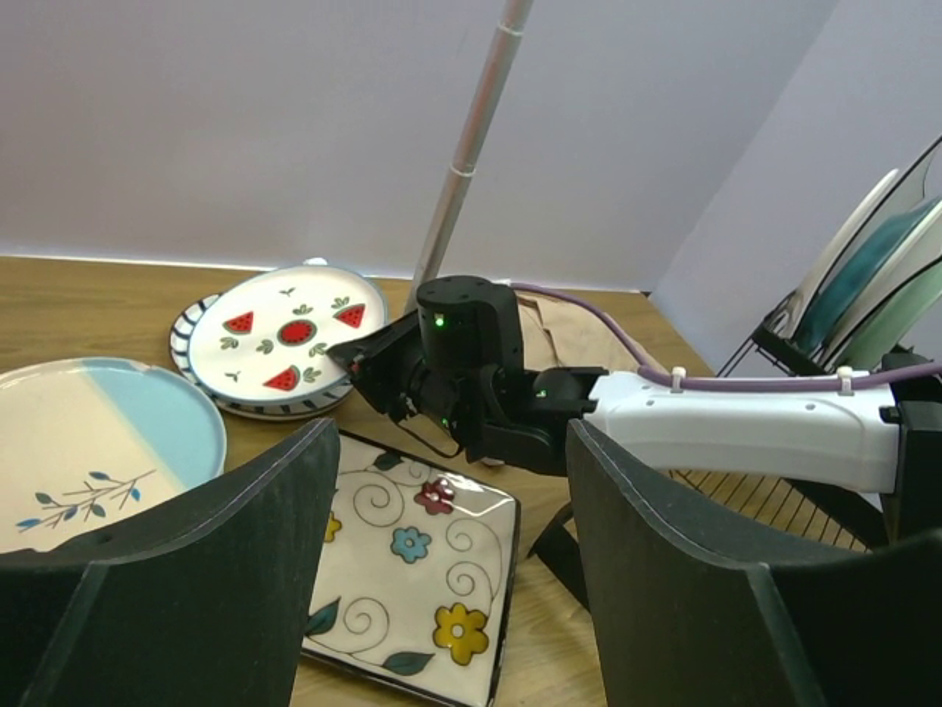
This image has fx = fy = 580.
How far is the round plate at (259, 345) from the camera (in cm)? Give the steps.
Actual size ≈ 20.7 cm
Edges: (190, 363), (386, 307)
Apparent size = √((386 − 190)² + (363 − 307)²) = 204 px
Depth = focal length × actual size ÷ apparent size = 580 × 20.7 ÷ 204 = 58.9 cm
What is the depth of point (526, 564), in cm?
54.8
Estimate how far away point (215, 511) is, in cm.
8.7
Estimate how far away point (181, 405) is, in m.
0.514
